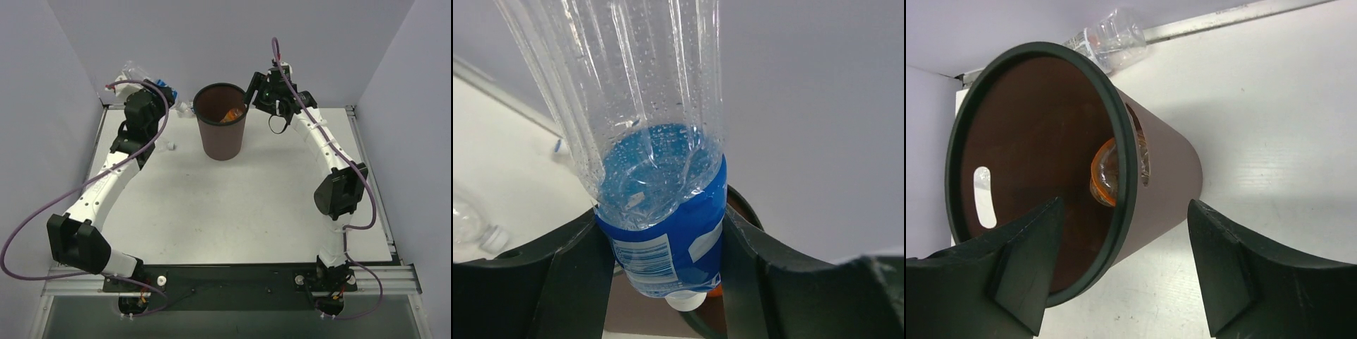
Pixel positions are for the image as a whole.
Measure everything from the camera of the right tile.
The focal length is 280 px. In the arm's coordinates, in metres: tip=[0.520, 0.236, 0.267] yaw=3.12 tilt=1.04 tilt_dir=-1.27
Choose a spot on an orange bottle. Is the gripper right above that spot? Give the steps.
Orange bottle: pixel (1105, 173)
Going straight down, the gripper lands at: (1138, 202)
Error right in the image ≈ -0.051 m
Error up in the image ≈ 0.022 m
Image right, in the arm's axes = (cos(yaw), sin(yaw)) = (cos(3.12), sin(3.12)) = (-1.000, 0.022)
Image up, in the arm's axes = (-sin(yaw), cos(yaw)) = (-0.022, -1.000)
Move = error right * image right + error up * image up = -0.051 * (-1.000, 0.022) + 0.022 * (-0.022, -1.000) = (0.051, -0.023) m
Goal = tip + move = (0.520, 0.236) + (0.051, -0.023) = (0.571, 0.213) m
Distance to move = sqrt(0.051^2 + (-0.023)^2) = 0.056 m
Lined up (within 0.02 m)? 0.056 >= 0.02, so no
